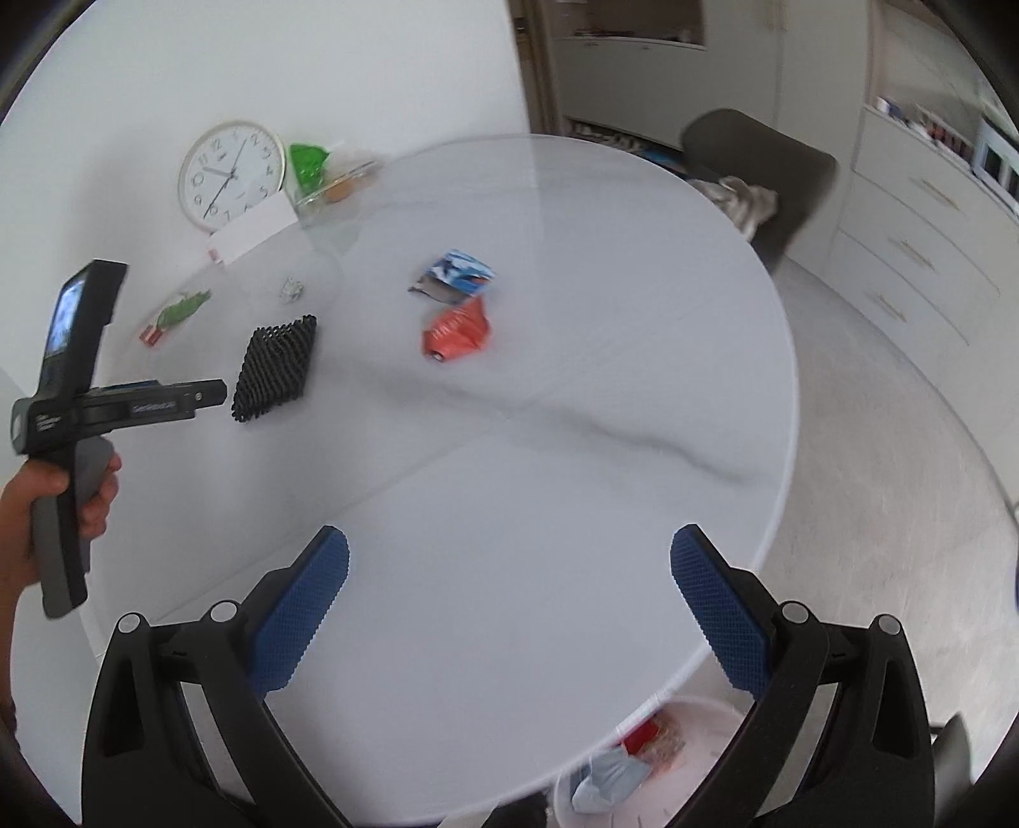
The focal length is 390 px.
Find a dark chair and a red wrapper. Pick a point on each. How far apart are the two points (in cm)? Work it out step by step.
Dark chair: at (758, 172), depth ≈ 58.1 cm
Red wrapper: at (458, 331), depth ≈ 35.2 cm
Offset across the image ≈ 72.2 cm
Depth offset = 58.1 - 35.2 = 22.9 cm
Straight-line distance = sqrt(offset across the image^2 + depth offset^2) = sqrt(72.2^2 + 22.9^2) = 75.7 cm
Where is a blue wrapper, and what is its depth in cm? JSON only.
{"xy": [458, 273], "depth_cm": 38.9}
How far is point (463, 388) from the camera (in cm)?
33.8
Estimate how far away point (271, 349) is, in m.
0.397
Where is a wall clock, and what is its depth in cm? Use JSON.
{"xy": [230, 173], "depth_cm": 54.9}
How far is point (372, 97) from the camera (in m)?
0.628
